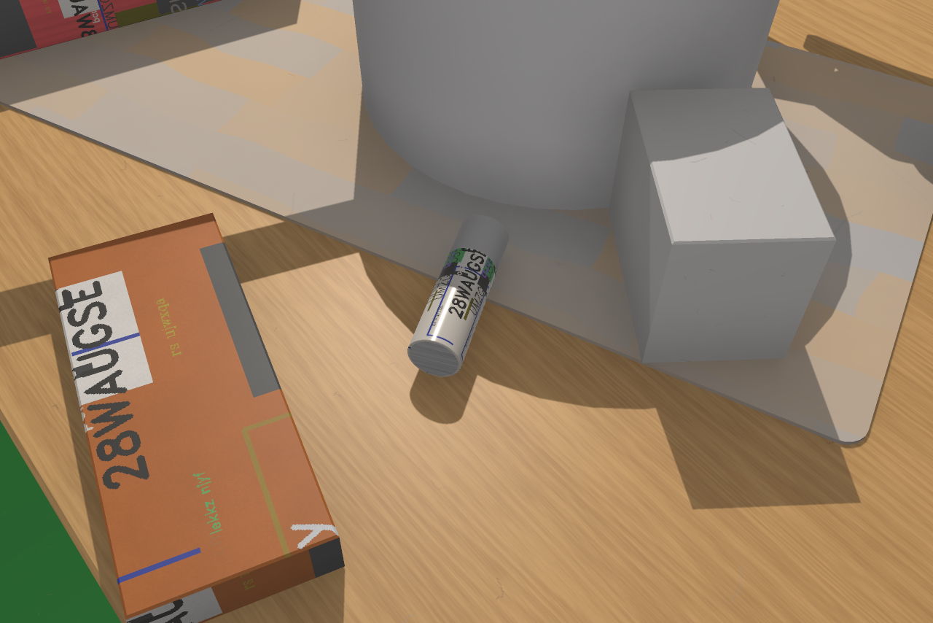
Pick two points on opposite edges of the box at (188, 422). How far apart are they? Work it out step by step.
Physical size ≈ 6.5 cm
Endpoints: (88, 450), (283, 396)
Size in the image = √((283 − 88)² + (450 − 396)²) = 202 px
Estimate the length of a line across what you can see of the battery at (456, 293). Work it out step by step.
Physical size ≈ 2.0 cm
Endpoints: (435, 285), (484, 305)
Size in the image = √((484 − 435)² + (305 − 285)²) = 53 px
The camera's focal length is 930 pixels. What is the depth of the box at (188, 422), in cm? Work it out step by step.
Depth = focal length × physical size ÷ size in the image = 930 × 6.5 ÷ 202 = 29.9 cm
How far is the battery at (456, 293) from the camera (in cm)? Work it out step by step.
Depth = focal length × physical size ÷ size in the image = 930 × 2.0 ÷ 53 = 35.1 cm
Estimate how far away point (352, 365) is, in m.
0.360
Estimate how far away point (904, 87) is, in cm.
48.1
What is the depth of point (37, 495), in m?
1.197
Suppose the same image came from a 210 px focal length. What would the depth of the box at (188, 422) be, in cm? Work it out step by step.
Depth = focal length × physical size ÷ size in the image = 210 × 6.5 ÷ 202 = 6.8 cm
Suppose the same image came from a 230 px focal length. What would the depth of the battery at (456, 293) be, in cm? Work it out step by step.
Depth = focal length × physical size ÷ size in the image = 230 × 2.0 ÷ 53 = 8.7 cm
